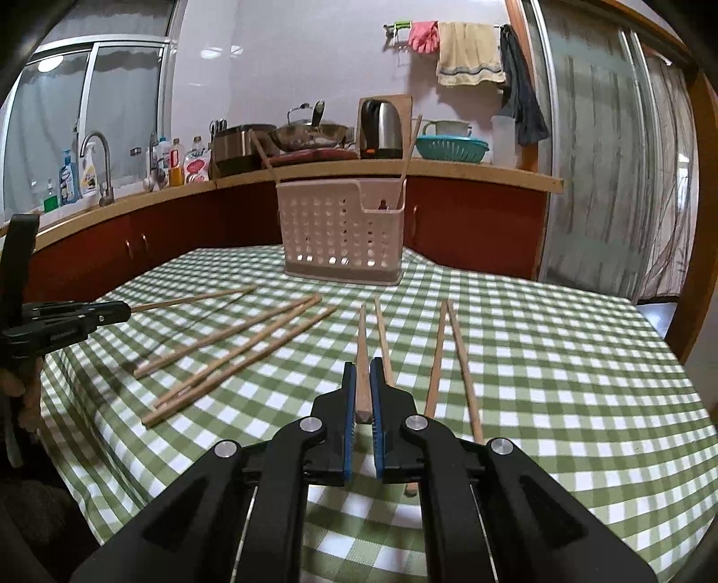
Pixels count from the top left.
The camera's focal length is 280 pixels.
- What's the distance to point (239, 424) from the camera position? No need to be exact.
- Point (239, 424) sits about 17 cm away.
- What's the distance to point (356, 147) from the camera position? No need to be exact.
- Point (356, 147) sits about 116 cm away.
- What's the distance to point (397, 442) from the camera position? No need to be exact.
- Point (397, 442) sits about 7 cm away.
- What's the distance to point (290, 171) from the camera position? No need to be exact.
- Point (290, 171) sits about 74 cm away.
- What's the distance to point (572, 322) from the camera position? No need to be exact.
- Point (572, 322) sits about 28 cm away.
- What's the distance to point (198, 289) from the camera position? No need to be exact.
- Point (198, 289) sits about 39 cm away.
